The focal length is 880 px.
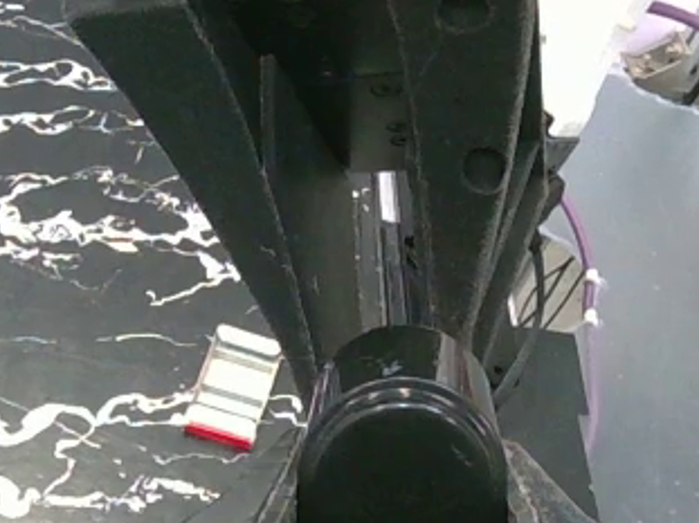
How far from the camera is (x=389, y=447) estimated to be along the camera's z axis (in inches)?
4.22

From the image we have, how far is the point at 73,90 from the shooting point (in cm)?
63.4

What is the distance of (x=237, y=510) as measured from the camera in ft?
0.366

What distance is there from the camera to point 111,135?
24.20 inches

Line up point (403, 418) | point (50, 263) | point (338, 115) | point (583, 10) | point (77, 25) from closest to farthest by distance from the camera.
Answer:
point (403, 418)
point (77, 25)
point (338, 115)
point (583, 10)
point (50, 263)

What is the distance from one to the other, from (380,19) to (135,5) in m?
0.043

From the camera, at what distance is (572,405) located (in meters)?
0.545

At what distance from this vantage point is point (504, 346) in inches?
21.96

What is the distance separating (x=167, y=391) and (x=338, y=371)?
390mm

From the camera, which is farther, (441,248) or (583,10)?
(583,10)

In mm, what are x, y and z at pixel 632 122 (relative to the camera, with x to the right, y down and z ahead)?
(246, -120, 760)

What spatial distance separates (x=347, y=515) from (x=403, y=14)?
0.075m

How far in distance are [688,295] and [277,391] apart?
0.325 meters

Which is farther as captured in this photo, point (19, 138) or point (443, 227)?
point (19, 138)

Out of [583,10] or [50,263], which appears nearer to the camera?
[583,10]

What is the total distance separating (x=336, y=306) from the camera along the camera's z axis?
0.200 metres

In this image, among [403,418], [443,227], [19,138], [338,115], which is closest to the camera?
[403,418]

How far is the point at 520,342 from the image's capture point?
57.2 centimetres

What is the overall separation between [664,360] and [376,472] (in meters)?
0.530

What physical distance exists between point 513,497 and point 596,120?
0.674m

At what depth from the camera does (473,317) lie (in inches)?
6.97

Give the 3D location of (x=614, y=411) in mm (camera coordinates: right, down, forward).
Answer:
(172, 97, 553)

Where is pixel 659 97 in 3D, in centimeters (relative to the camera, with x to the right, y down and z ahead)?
(28.1, -14.7, 79.2)
